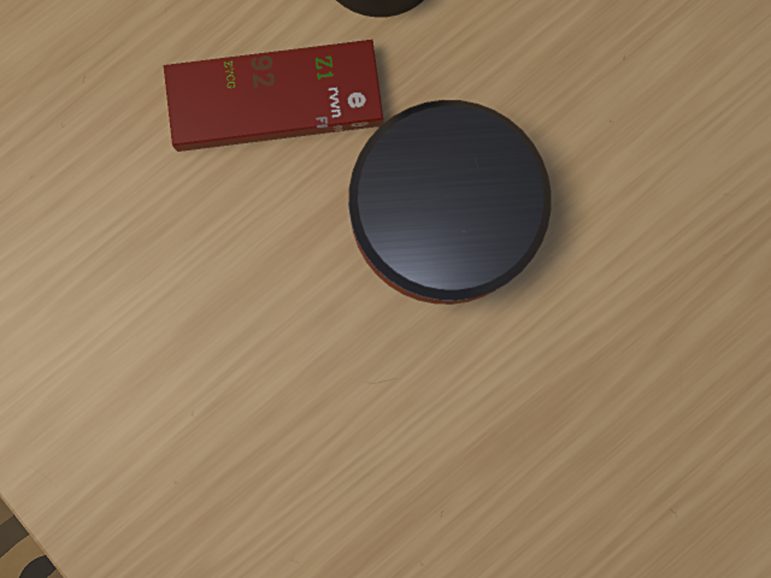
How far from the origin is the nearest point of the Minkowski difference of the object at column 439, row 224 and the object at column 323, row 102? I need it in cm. 0.6 centimeters
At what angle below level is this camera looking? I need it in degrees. 85 deg
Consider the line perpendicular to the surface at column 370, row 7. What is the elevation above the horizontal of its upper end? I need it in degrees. 0 deg
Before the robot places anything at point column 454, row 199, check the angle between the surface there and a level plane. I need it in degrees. 0 deg
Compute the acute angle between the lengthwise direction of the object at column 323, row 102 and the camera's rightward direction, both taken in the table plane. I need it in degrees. 7 deg
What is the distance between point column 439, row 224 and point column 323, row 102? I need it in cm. 8.0 centimeters
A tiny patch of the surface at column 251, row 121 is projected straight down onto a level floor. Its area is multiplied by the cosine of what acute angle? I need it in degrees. 0 deg
